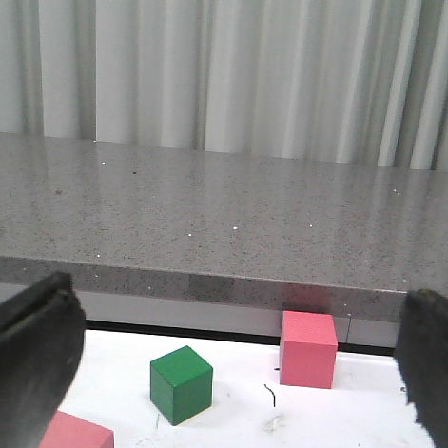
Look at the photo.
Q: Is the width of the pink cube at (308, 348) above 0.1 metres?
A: No
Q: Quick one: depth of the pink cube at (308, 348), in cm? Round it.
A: About 52 centimetres
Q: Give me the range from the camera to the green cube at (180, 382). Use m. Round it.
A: About 0.46 metres
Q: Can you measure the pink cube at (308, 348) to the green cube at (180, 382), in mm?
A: About 146 millimetres
